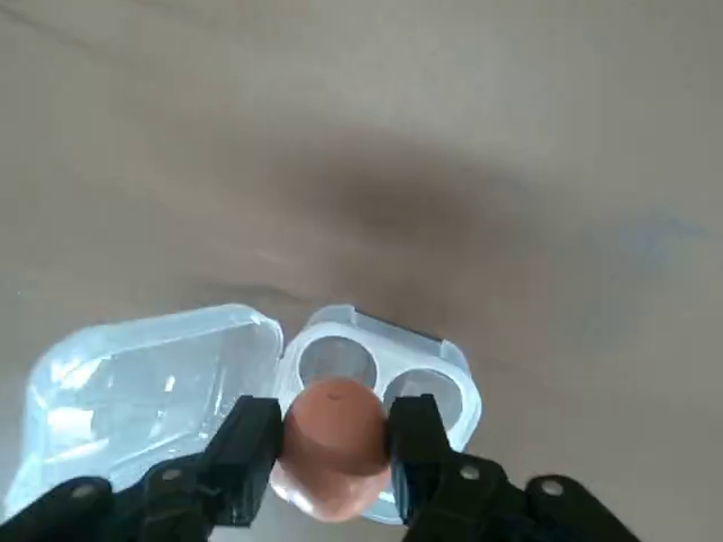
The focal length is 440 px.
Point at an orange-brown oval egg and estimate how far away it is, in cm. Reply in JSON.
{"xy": [334, 442], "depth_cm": 12.6}
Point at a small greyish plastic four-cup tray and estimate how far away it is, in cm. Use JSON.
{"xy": [383, 359], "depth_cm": 21.5}
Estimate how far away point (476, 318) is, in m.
0.237
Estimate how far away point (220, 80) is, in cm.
21.3
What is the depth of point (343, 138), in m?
0.215
